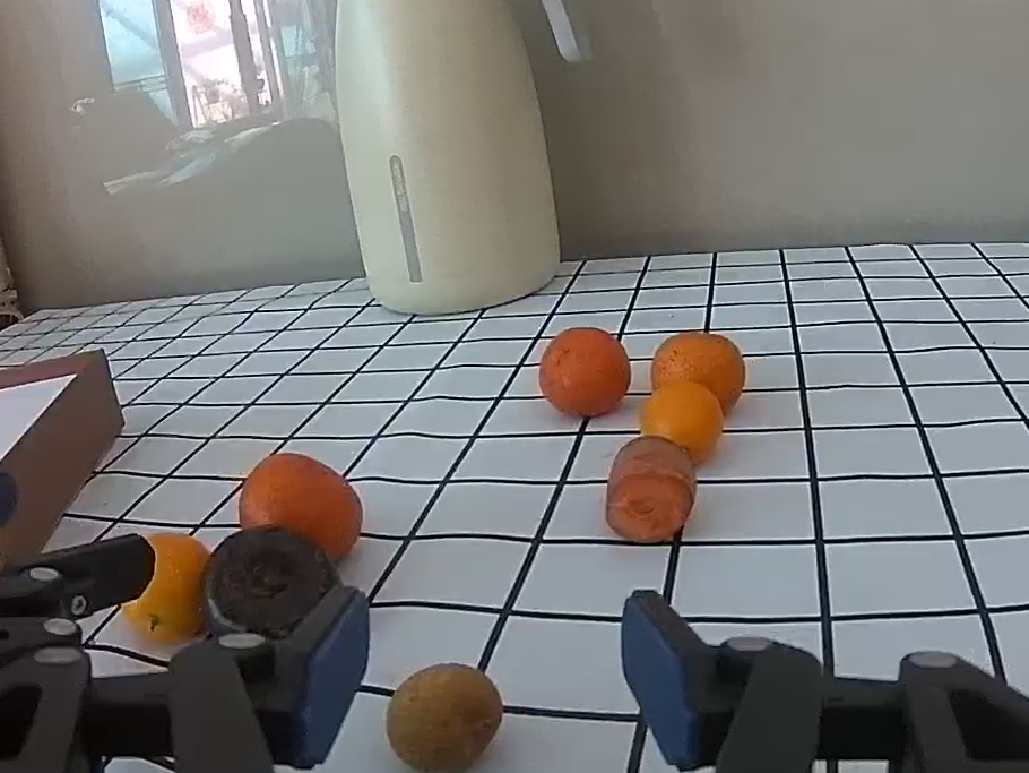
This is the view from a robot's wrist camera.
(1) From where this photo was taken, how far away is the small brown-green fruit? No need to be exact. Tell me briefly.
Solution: 18 cm, roughly.
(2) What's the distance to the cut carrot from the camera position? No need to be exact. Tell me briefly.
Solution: I'd say 26 cm.
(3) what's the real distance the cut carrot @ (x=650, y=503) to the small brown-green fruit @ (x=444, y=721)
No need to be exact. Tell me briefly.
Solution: Just about 11 cm.
